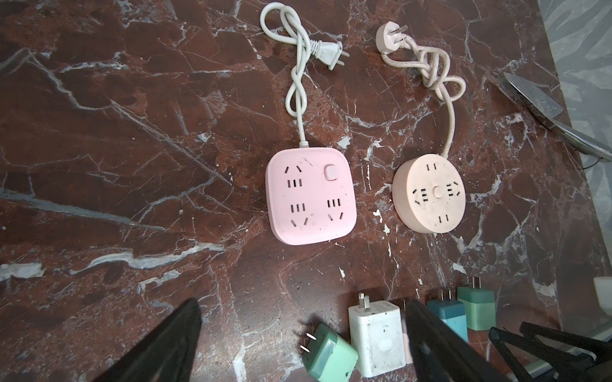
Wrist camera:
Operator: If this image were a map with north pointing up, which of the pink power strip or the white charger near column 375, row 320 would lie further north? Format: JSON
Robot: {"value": "the pink power strip"}
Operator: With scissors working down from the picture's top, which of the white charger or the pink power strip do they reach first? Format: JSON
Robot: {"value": "the pink power strip"}
